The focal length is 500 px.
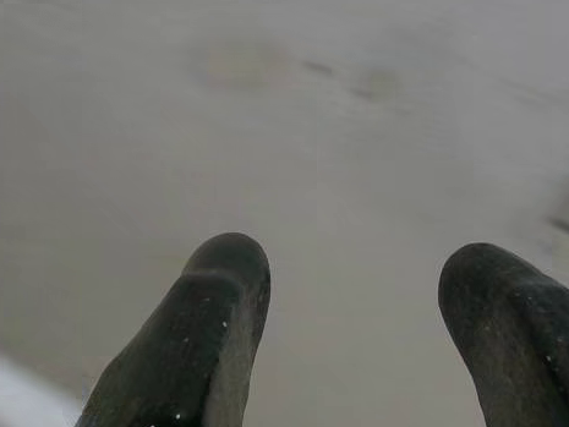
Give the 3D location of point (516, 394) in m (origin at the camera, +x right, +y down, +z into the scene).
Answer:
(0.034, 0.027, 0.070)

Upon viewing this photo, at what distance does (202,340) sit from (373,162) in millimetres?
328

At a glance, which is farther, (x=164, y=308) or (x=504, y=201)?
(x=504, y=201)

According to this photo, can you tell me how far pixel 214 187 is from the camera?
0.44 m

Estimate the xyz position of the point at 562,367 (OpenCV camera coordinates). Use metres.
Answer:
(0.035, 0.020, 0.060)

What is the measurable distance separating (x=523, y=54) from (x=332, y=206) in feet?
0.58

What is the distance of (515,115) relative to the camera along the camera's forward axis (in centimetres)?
32.8

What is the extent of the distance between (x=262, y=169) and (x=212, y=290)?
346mm

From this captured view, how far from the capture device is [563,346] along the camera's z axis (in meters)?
0.06

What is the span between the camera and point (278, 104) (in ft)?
1.29

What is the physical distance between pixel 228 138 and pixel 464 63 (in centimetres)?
19.5

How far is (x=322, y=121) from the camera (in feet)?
1.26

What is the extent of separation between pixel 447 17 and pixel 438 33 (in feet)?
0.04

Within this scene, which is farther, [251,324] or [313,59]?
[313,59]

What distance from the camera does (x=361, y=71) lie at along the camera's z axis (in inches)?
14.15

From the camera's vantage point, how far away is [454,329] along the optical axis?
0.317 feet

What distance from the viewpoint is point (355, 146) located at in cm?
38.0

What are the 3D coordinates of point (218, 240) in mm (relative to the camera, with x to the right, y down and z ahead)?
(-13, 5, 99)

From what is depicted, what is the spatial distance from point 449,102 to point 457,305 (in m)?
0.28

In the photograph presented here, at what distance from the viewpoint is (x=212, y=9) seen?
38.5 centimetres
